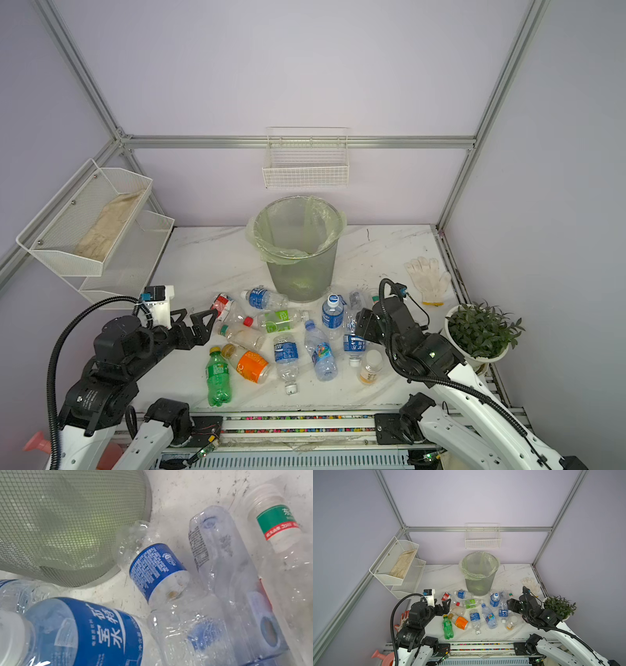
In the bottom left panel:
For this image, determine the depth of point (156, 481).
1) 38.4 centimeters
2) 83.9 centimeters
1)
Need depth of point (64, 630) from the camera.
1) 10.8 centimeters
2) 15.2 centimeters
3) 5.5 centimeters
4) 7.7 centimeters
2)
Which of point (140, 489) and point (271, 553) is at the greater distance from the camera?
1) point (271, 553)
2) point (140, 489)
2)
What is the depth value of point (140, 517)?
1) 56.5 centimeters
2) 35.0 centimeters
2)
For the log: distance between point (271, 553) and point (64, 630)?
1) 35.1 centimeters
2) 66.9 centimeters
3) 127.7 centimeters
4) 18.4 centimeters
4)
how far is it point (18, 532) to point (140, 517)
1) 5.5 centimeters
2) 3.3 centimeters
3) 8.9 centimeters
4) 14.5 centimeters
4)
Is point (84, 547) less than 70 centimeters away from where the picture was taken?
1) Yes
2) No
1)
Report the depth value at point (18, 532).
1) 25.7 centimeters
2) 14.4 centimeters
1)
